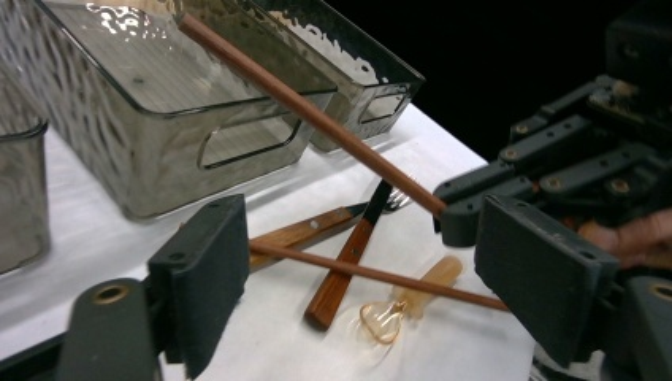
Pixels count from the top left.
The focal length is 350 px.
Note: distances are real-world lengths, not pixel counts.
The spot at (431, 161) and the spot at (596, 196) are 30.0 centimeters apart.
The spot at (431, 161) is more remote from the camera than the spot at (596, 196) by 29.6 centimeters.
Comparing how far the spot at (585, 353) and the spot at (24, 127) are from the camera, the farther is the spot at (24, 127).
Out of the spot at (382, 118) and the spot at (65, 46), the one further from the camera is the spot at (382, 118).
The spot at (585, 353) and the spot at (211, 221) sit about 8.5 centimeters from each other.
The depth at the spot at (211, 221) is 8.0 centimeters.
